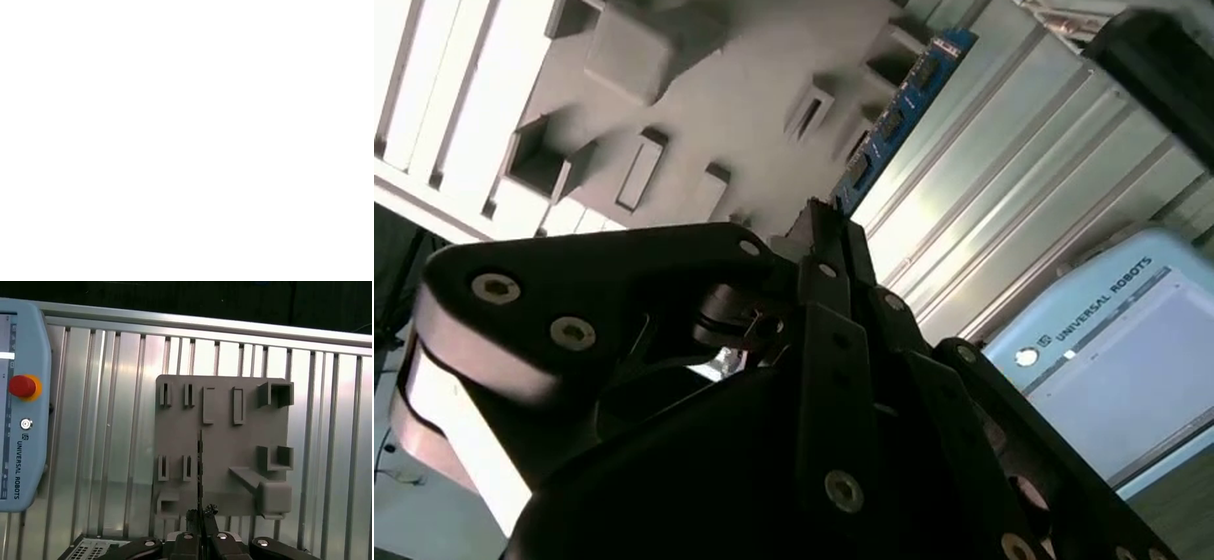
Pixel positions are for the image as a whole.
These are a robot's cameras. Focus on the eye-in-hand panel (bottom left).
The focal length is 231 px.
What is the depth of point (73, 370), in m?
0.357
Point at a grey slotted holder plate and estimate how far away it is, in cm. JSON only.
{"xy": [232, 449], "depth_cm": 35.7}
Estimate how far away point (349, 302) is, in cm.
119.9
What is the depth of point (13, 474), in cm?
31.1
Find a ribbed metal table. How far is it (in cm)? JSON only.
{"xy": [116, 426], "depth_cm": 35.8}
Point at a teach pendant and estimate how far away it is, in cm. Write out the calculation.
Location: (18, 408)
Endpoints: (25, 302), (25, 509)
Apparent size = 509 - 302 = 207 px
Physical size: about 28.6 cm
Depth = focal length * physical size / apparent size = 231 * 28.6 / 207 = 31.9 cm
